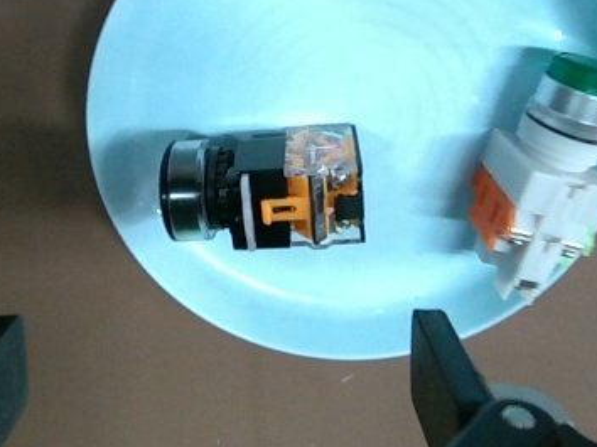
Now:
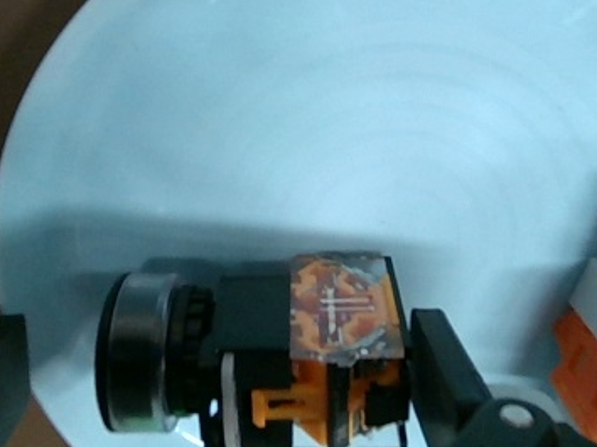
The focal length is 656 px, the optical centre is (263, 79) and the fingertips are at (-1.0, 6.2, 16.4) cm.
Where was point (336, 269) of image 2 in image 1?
[317, 133]
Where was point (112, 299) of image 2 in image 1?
[167, 154]
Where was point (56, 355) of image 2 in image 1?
[133, 204]
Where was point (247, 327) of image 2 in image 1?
[256, 160]
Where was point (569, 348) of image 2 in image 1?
[479, 190]
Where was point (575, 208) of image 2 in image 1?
[479, 91]
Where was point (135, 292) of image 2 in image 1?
[182, 151]
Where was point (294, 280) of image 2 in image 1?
[288, 139]
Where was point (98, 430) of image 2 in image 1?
[164, 244]
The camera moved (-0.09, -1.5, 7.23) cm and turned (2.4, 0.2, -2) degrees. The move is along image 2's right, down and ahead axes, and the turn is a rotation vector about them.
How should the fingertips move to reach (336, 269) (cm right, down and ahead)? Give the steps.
Same point in image 1: (317, 133)
Lens distortion: small
Corrected for the turn = (317, 133) rotated by (-2.4, -0.2, 2) degrees = (313, 163)
Parallax in y = 163 - 269 = -106 px
Pixels from centre = 163 - 79 = 84 px
Depth = (focal length · move down - pixels from centre · move ahead) / parallax = (656 · (-1.5) - 84 · 7.23) / (-106) = (-984 - 607.32) / (-106) = -1591.32 / (-106) = 15.0 cm
Right of the camera = (x - centre x) · depth / focal length = (336 - 263) · 15.0 / 656 = 1.7 cm
Down from the camera = (y - centre y) · depth / focal length = (269 - 79) · 15.0 / 656 = 4.3 cm
Offset = (right, down, depth) - fingertips = (1.7, 4.3, 15.0) - (-1.0, 6.2, 16.4) = (2.7, -1.9, -1.4) cm
Between the fingers? no
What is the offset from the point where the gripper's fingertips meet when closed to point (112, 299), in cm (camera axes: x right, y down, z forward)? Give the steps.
Same point in image 1: (167, 154)
Lens distortion: small
Corrected for the turn = (167, 154) rotated by (-2.4, -0.2, 2) degrees = (161, 179)
Parallax in y = 179 - 299 = -120 px
Pixels from centre = 179 - 79 = 100 px
Depth = (focal length · move down - pixels from centre · move ahead) / parallax = (656 · (-1.5) - 100 · 7.23) / (-120) = (-984 - 723) / (-120) = -1707 / (-120) = 14.2 cm
Right of the camera = (x - centre x) · depth / focal length = (112 - 263) · 14.2 / 656 = -3.3 cm
Down from the camera = (y - centre y) · depth / focal length = (299 - 79) · 14.2 / 656 = 4.8 cm
Offset = (right, down, depth) - fingertips = (-3.3, 4.8, 14.2) - (-1.0, 6.2, 16.4) = (-2.3, -1.4, -2.2) cm
Between the fingers? maybe
